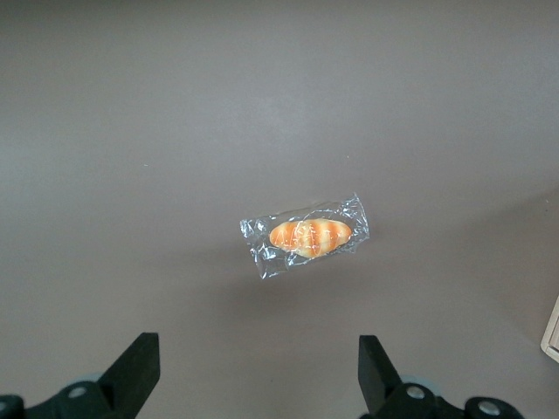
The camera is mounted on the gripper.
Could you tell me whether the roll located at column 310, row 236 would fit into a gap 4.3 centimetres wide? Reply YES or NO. NO
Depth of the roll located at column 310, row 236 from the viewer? 21.3 inches
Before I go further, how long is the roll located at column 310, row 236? 5.1 inches
